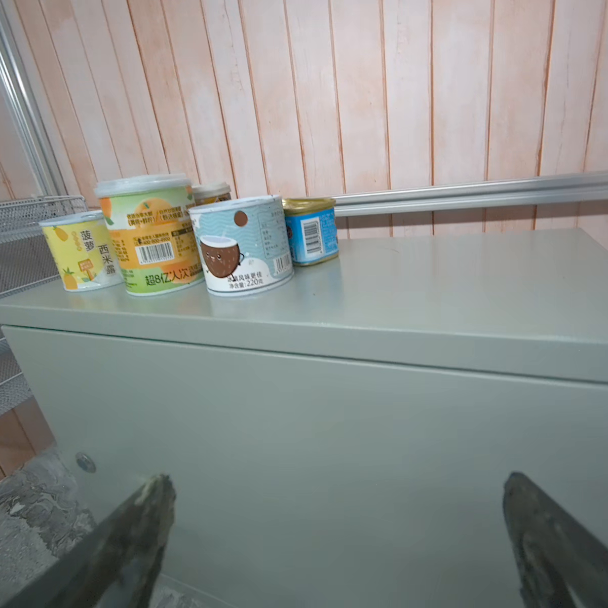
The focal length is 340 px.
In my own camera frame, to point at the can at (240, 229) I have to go up.
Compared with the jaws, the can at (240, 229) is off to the left.
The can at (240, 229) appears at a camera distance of 0.248 m.
